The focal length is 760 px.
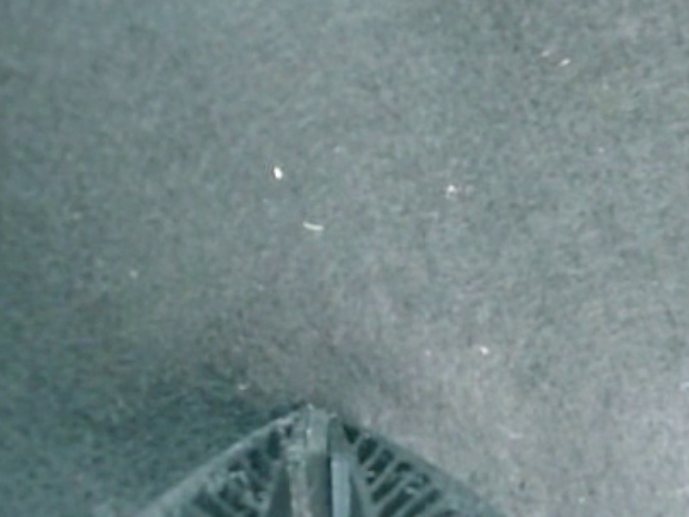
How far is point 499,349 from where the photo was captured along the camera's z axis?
0.474ft

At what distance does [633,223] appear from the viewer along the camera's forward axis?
15.8 centimetres

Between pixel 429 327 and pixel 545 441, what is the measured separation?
0.032m

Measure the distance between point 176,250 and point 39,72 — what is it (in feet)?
0.131

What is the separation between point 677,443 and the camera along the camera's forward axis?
5.71 inches

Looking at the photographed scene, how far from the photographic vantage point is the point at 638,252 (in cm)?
15.5

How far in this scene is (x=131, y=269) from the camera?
0.142 meters

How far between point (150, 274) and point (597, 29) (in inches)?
4.08

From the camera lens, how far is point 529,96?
6.32 inches

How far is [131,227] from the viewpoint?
0.143 meters

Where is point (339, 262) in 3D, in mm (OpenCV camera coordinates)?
(-1, 1, 144)

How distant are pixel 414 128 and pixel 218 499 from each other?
0.085m

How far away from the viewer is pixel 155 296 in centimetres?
14.1

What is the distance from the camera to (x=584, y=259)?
0.152m

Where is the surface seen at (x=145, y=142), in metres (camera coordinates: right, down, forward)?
(-0.037, -0.022, 0.148)

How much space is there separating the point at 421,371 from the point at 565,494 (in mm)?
37

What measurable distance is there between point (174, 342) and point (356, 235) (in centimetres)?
3.9

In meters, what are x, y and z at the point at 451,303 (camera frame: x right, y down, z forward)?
(0.020, 0.009, 0.144)
